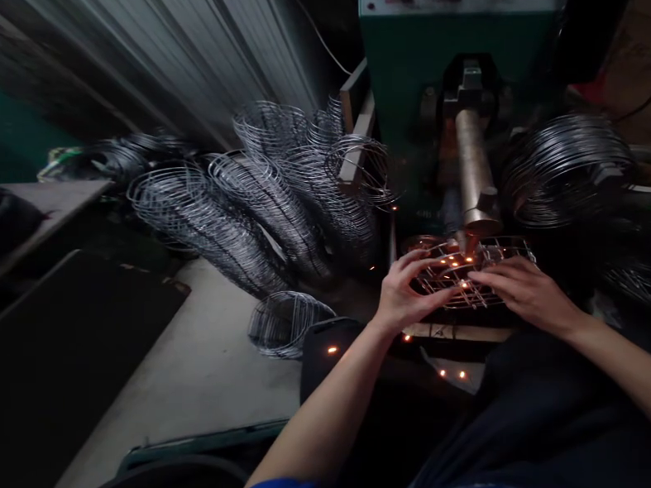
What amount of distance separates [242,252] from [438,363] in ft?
2.458

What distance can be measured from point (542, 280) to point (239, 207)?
2.378 ft

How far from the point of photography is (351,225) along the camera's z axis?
0.754 meters

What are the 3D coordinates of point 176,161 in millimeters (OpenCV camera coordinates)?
(-657, -515, 1460)

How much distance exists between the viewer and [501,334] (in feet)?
2.198

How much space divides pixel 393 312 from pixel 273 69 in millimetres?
1284

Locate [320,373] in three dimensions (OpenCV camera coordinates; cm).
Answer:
(-0.2, 23.9, 40.4)

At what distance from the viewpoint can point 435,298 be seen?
328 millimetres

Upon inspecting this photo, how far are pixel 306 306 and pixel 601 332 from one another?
632 mm

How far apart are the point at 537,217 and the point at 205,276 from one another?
54.21 inches

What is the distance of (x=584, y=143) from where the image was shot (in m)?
0.294

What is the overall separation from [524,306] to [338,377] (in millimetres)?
246

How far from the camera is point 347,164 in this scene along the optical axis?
41.8cm

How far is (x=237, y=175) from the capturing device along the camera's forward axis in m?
0.778

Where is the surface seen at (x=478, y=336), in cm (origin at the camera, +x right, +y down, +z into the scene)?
(45.0, 37.4, 71.0)

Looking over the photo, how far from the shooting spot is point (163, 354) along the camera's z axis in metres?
1.273

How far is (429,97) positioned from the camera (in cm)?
39.0

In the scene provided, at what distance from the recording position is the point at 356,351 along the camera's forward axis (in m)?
0.343
